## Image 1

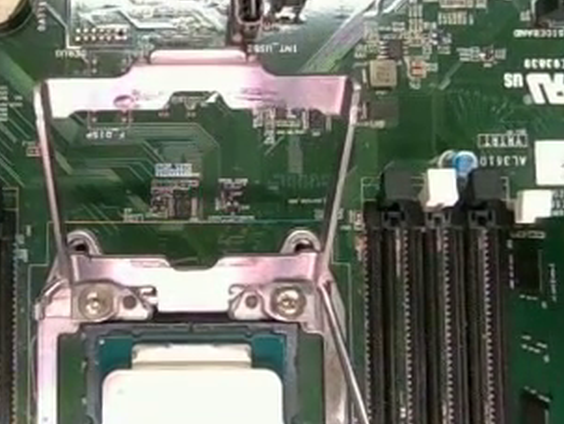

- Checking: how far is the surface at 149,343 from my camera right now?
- 17.7 cm
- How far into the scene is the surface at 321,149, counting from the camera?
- 19.1 cm
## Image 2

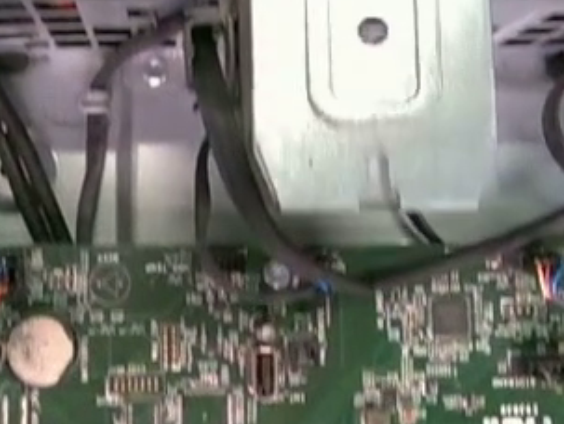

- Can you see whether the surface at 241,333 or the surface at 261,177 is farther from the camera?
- the surface at 241,333
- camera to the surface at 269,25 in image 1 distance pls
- 19.0 cm
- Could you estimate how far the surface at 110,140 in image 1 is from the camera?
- 18.3 cm
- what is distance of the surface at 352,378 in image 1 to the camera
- 18.9 cm
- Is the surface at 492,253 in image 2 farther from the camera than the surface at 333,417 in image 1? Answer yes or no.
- yes
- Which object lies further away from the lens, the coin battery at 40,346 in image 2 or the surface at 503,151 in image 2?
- the surface at 503,151 in image 2
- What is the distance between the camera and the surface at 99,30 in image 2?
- 20.5 cm
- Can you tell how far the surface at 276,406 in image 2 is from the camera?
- 22.8 cm
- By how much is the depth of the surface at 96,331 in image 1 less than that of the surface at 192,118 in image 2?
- 6.2 cm
